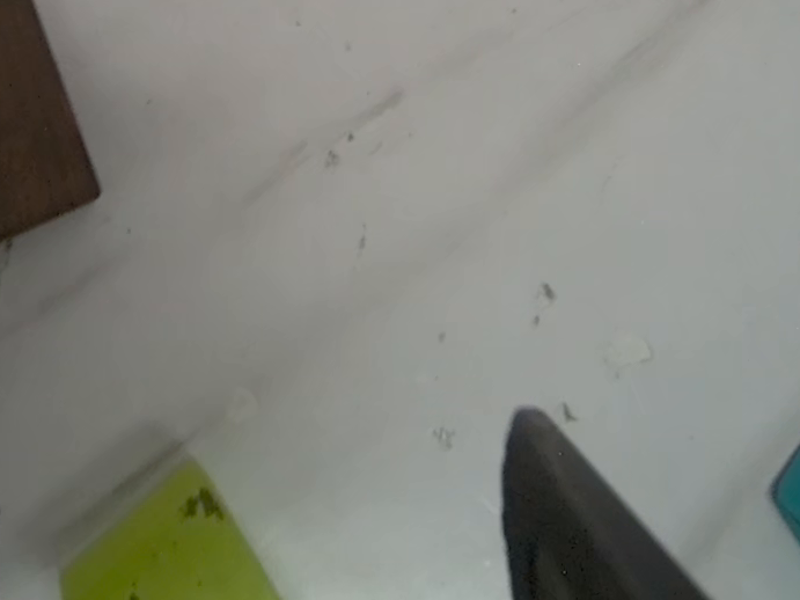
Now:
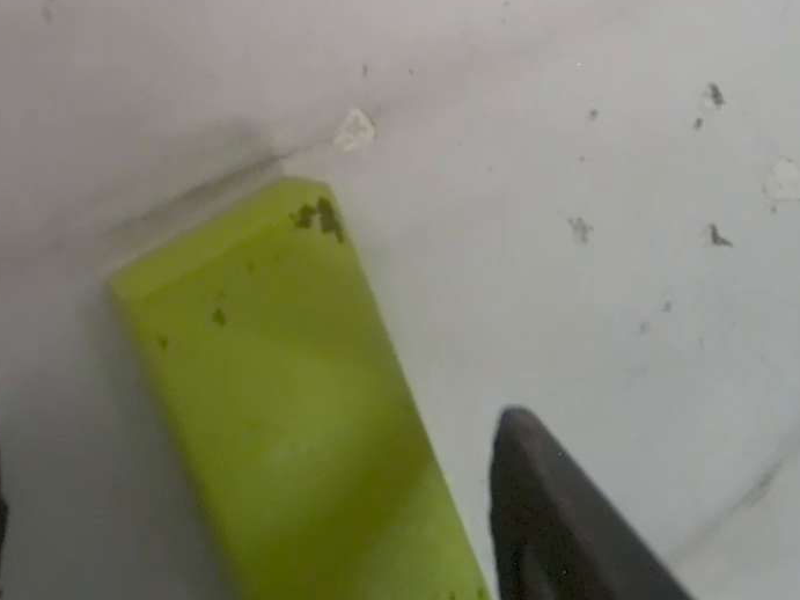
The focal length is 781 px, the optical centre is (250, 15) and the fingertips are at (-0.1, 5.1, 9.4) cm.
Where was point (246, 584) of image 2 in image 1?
out of view
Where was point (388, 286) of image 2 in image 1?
[274, 535]
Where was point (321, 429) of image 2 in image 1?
out of view
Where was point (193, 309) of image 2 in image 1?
[115, 599]
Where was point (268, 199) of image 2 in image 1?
[166, 492]
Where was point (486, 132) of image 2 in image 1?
[350, 378]
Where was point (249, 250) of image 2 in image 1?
[151, 543]
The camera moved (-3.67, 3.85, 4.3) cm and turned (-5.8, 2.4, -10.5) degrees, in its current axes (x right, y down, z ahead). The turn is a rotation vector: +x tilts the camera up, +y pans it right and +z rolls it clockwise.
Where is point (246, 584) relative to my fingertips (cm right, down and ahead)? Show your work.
Match in image 1: out of view, so can't triangulate
Estimated depth ≈ 9.5 cm
Right of the camera ≈ 0.0 cm
Down from the camera ≈ 6.5 cm
Offset = (right, down, depth) − fingertips = (0.0, 6.5, 9.5) − (-0.1, 5.1, 9.4) = (0.1, 1.4, 0.1) cm
Between the fingers? maybe
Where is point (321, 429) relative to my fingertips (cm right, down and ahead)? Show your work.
Match in image 1: out of view, so can't triangulate
Estimated depth ≈ 10.0 cm
Right of the camera ≈ 0.9 cm
Down from the camera ≈ 5.0 cm
Offset = (right, down, depth) − fingertips = (0.9, 5.0, 10.0) − (-0.1, 5.1, 9.4) = (1.0, -0.1, 0.6) cm
Between the fingers? maybe
